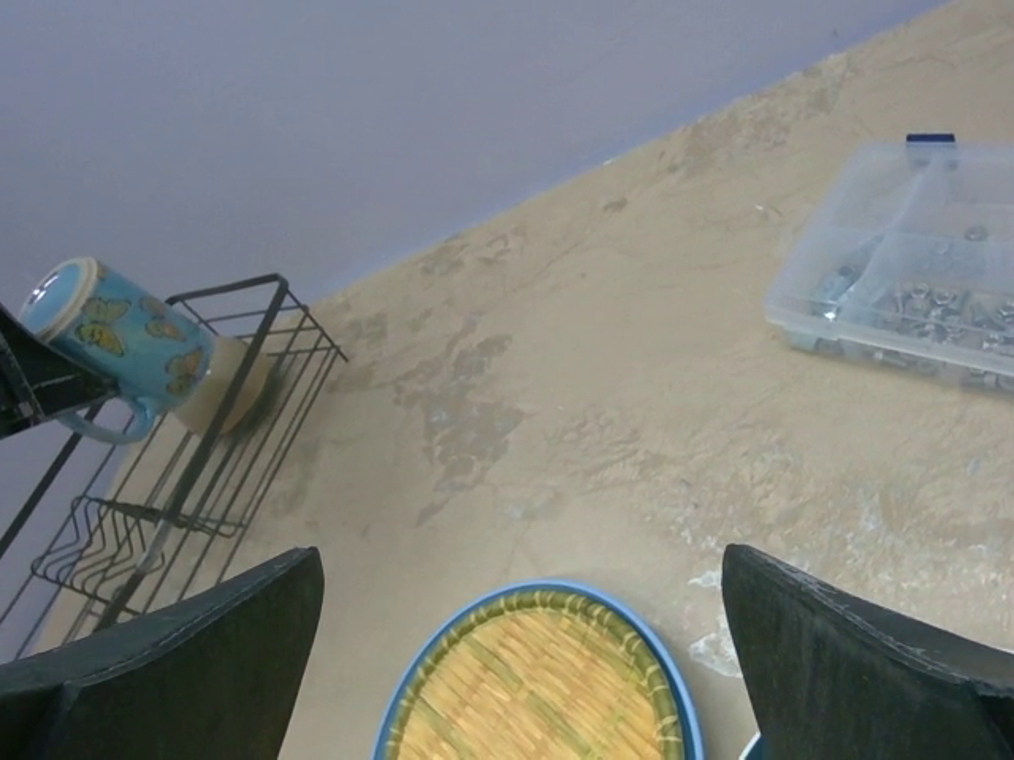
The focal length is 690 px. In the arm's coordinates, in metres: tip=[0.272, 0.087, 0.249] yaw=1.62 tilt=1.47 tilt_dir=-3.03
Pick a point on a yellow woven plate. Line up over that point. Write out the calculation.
Yellow woven plate: at (541, 681)
Where the gripper would land: below the picture
Error right in the picture ≈ -0.128 m
Error up in the picture ≈ 0.058 m
Picture right, in the arm's axes = (cos(yaw), sin(yaw)) = (cos(1.62), sin(1.62)) = (-0.049, 0.999)
Picture up, in the arm's axes = (-sin(yaw), cos(yaw)) = (-0.999, -0.049)
Move = error right × picture right + error up × picture up = -0.128 × (-0.049, 0.999) + 0.058 × (-0.999, -0.049) = (-0.052, -0.131) m
Goal = tip + move = (0.272, 0.087) + (-0.052, -0.131) = (0.220, -0.044) m
Length of the move = √((-0.052)² + (-0.131)²) = 0.141 m
Lined up before the move (within 0.02 m)? 0.141 ≥ 0.02, so no
